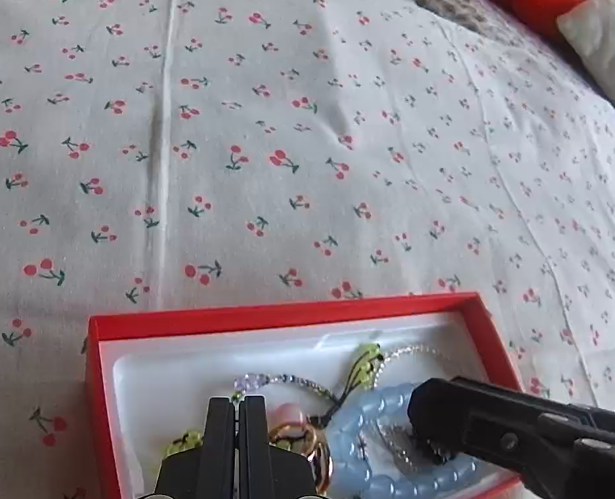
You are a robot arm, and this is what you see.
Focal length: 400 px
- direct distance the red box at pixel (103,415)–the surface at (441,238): 25.1 cm
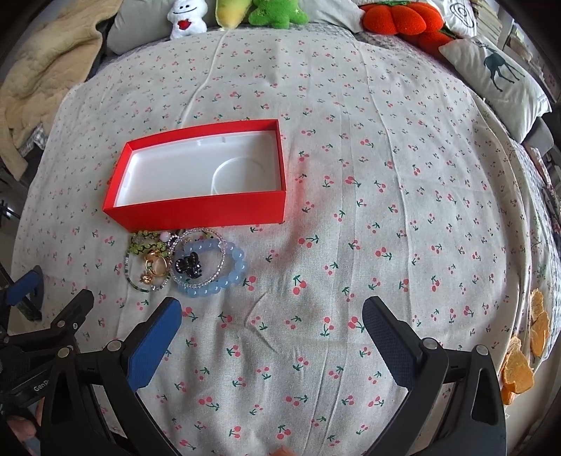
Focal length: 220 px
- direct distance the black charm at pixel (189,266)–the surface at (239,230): 6.2 cm
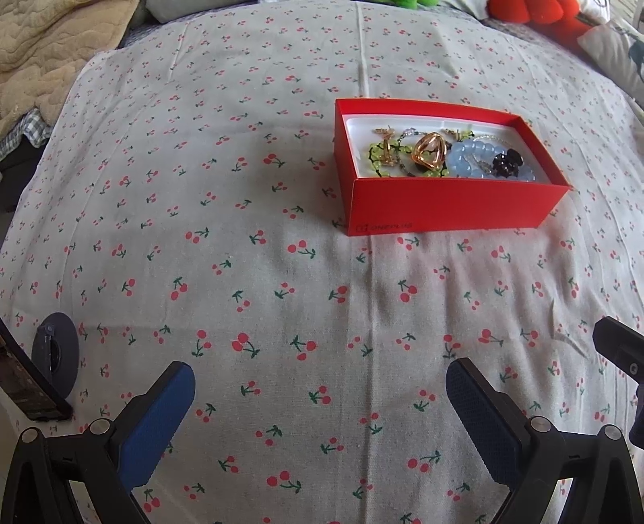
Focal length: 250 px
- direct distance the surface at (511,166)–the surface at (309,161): 16.9 cm
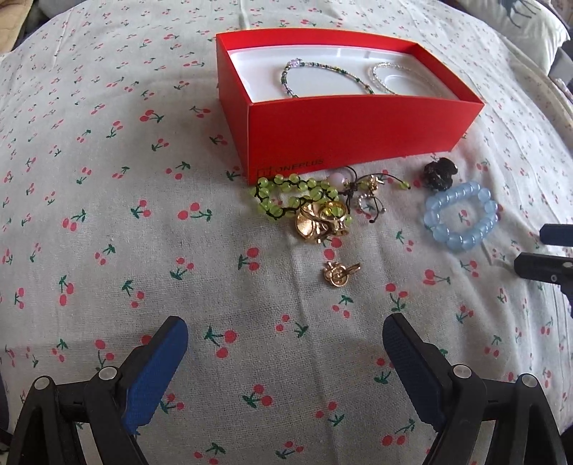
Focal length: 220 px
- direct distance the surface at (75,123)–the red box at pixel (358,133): 22.6 cm
